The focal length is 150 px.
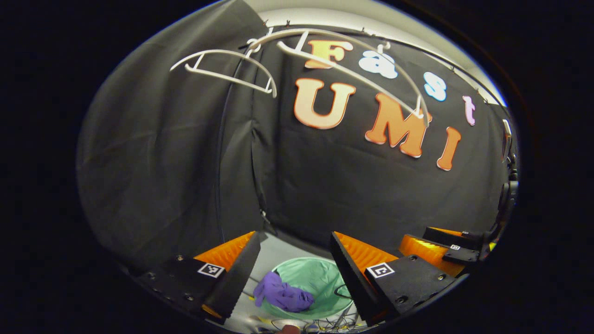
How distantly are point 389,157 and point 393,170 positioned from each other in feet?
0.269

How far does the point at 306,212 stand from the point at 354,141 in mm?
540

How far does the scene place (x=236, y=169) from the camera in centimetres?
75.4

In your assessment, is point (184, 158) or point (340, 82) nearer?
point (184, 158)

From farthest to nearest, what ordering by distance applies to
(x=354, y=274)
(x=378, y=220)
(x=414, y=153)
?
(x=378, y=220)
(x=414, y=153)
(x=354, y=274)

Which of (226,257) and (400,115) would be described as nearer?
(226,257)

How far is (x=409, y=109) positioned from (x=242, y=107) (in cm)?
90.0

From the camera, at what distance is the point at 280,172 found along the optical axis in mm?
870

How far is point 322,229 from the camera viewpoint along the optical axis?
33.90 inches

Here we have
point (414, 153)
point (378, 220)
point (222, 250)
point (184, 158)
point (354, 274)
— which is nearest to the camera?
point (354, 274)

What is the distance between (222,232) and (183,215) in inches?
9.28

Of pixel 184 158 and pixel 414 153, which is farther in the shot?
pixel 414 153

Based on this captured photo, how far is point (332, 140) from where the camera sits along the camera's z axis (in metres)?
0.717

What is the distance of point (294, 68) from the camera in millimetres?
656

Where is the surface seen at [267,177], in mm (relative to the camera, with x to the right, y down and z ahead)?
(-180, 65, 910)

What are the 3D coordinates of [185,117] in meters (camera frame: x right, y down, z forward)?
(-0.416, -0.217, 0.407)

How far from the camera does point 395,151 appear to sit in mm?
618

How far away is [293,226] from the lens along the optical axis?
3.057ft

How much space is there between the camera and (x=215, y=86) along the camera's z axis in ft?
1.614

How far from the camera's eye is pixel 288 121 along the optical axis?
0.773 meters

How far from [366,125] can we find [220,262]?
2.479 ft

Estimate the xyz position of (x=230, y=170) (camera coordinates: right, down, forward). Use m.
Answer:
(-0.345, 0.014, 0.722)

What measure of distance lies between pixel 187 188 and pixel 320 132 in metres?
0.688
